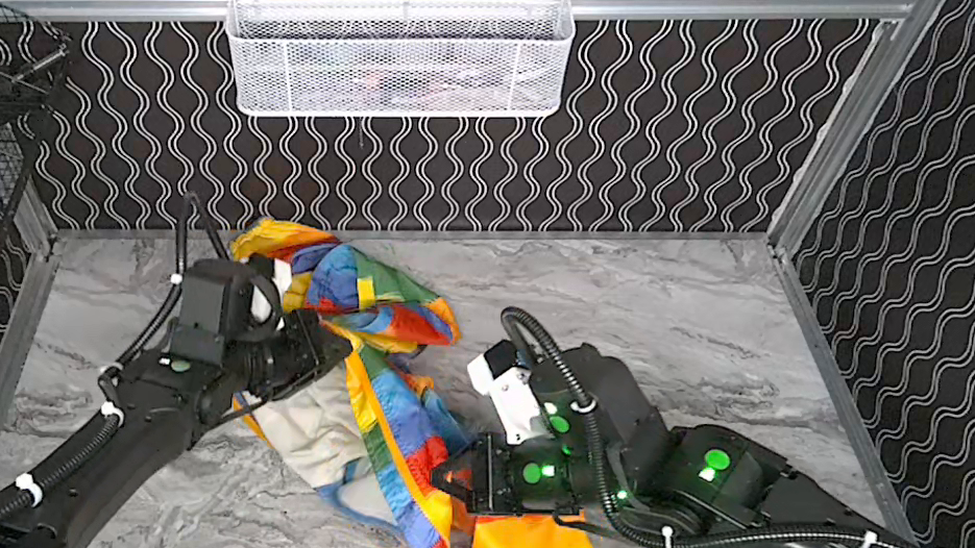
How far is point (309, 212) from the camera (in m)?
1.235
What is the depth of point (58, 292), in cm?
115.3
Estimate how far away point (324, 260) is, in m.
1.058
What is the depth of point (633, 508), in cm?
52.4
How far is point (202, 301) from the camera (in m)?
0.672
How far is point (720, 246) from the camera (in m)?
1.213
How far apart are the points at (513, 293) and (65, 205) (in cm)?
71.1
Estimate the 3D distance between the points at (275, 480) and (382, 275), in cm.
30.0
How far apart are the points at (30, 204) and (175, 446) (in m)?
0.731
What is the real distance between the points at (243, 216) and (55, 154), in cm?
29.0
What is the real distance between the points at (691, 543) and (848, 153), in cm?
85.3
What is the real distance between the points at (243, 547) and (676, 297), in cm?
71.3
